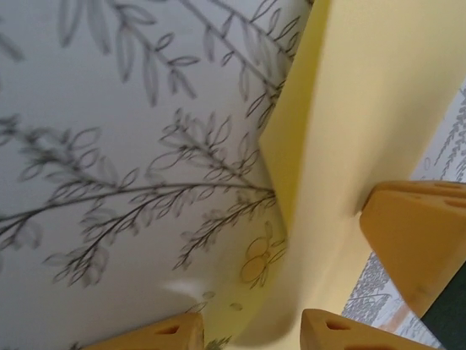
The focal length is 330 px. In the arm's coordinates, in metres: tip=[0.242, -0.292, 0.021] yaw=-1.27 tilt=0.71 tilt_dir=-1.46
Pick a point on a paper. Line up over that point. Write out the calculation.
Paper: at (384, 101)
Going straight down, the gripper lands at: (227, 302)
Offset right in the picture ≈ 0.064 m
Offset up in the picture ≈ 0.049 m
Picture right, in the arm's axes = (cos(yaw), sin(yaw)) = (cos(-1.27), sin(-1.27)) = (0.296, -0.955)
Picture up, in the arm's axes = (-sin(yaw), cos(yaw)) = (0.955, 0.296)
Move = offset right · picture right + offset up · picture up = 0.064 · (0.296, -0.955) + 0.049 · (0.955, 0.296) = (0.066, -0.047) m
Goal = tip + move = (0.242, -0.292) + (0.066, -0.047) = (0.308, -0.339) m
Distance to move = √(0.066² + (-0.047)²) = 0.081 m
Lined up to begin with (within 0.02 m)? 0.081 ≥ 0.02, so no
